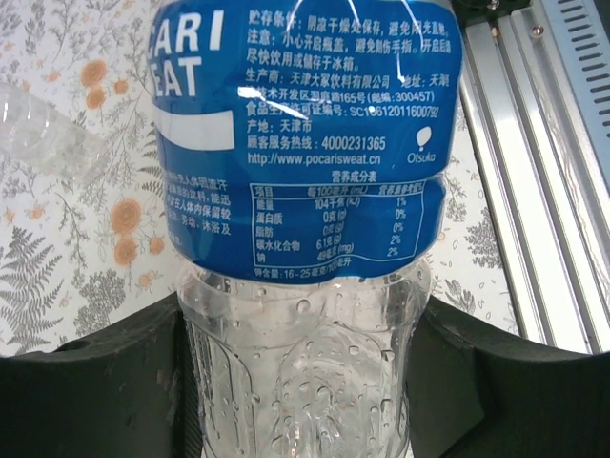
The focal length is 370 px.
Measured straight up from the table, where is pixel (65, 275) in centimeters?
0 centimeters.

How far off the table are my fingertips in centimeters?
20 centimeters.

